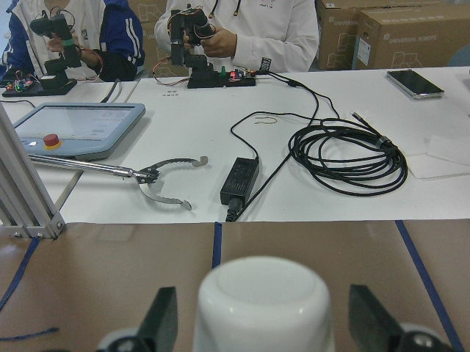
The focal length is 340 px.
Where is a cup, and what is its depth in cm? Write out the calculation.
Position in the image: (261, 303)
Edge pixels: (197, 304), (330, 304)
Span in pixels = 330 − 197 = 133 px
Physical span ≈ 4.5 cm
Depth = focal length × physical span / span in pixels = 340 × 4.5 / 133 = 11.5 cm
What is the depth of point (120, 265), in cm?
41.7
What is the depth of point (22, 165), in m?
0.388
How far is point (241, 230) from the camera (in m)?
0.449
